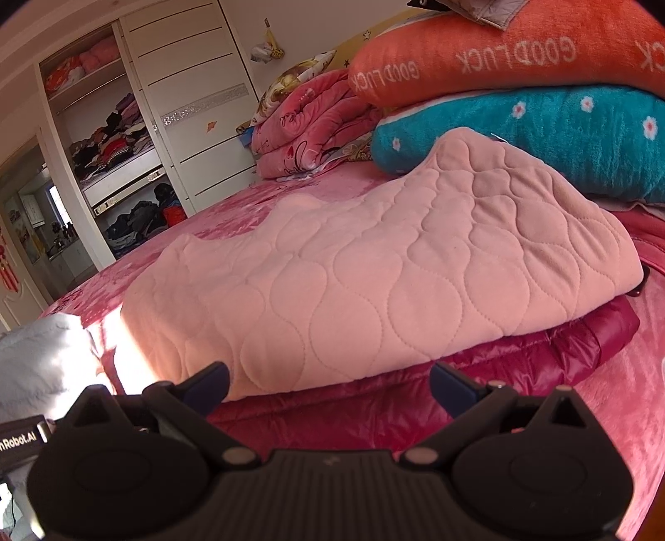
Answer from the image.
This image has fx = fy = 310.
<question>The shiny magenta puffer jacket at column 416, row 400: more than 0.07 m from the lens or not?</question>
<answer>yes</answer>
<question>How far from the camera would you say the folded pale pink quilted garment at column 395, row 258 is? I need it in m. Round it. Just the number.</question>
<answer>0.2</answer>
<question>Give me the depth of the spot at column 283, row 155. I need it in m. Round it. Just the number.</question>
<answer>1.0</answer>
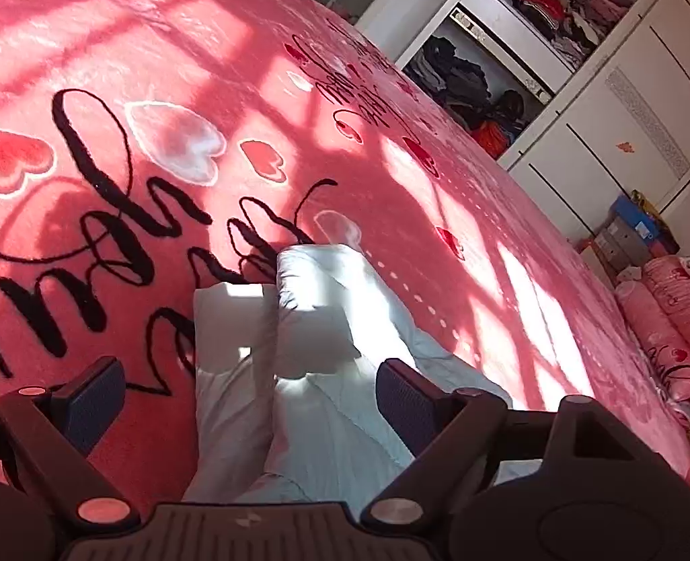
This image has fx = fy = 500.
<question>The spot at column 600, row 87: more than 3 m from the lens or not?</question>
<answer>no</answer>
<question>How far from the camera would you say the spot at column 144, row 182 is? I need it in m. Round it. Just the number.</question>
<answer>0.3</answer>
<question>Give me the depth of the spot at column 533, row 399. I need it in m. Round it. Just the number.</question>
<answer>0.5</answer>
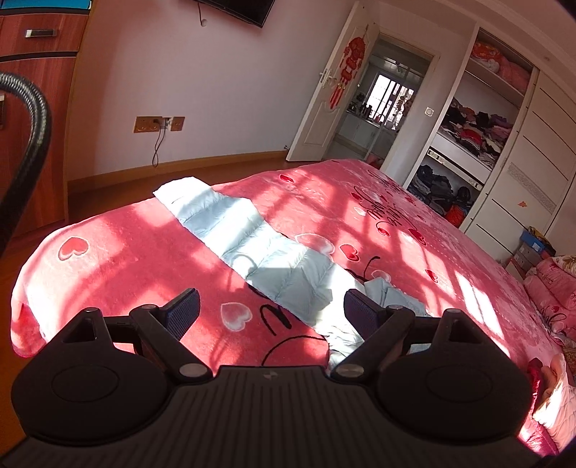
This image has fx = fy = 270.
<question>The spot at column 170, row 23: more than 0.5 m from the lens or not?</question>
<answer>yes</answer>
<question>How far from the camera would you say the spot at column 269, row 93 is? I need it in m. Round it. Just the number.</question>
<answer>1.7</answer>
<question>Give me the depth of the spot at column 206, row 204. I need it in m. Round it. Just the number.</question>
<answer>0.4</answer>
